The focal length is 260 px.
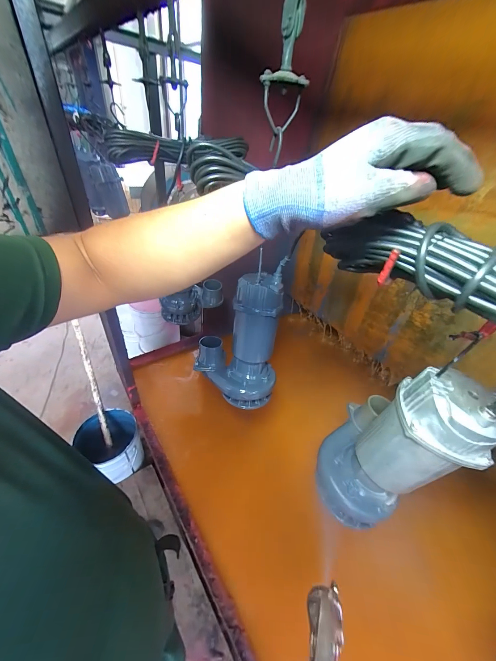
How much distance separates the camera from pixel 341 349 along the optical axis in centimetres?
166.6

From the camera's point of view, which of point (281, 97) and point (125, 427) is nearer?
point (281, 97)

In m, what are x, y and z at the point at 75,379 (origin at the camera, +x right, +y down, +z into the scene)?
(-1.306, 0.370, 1.937)

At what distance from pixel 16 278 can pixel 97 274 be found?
7.4cm

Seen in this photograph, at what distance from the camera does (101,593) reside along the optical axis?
9.53 inches

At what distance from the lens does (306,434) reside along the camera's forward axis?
1.196 meters

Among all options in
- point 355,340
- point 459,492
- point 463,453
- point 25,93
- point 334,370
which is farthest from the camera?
point 334,370

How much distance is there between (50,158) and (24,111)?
82 mm

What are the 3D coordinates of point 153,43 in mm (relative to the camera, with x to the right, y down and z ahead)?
(-442, -1342, 1199)

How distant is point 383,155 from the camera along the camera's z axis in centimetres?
19.4

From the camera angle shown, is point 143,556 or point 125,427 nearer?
point 143,556

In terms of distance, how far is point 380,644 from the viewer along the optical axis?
0.765 metres

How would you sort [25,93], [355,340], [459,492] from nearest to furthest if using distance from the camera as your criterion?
[25,93] < [459,492] < [355,340]

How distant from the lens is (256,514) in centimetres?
106.8

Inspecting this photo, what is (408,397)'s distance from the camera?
39.9 cm

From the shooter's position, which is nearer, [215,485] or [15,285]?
[15,285]

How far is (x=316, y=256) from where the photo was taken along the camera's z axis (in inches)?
53.58

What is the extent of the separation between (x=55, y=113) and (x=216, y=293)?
625mm

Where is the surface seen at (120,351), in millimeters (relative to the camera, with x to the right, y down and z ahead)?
(-519, 84, 1042)

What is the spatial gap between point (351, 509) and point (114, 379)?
1806 millimetres

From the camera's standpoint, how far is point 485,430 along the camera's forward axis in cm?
32.9

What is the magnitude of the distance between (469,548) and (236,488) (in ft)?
2.774

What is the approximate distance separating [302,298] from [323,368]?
0.472m
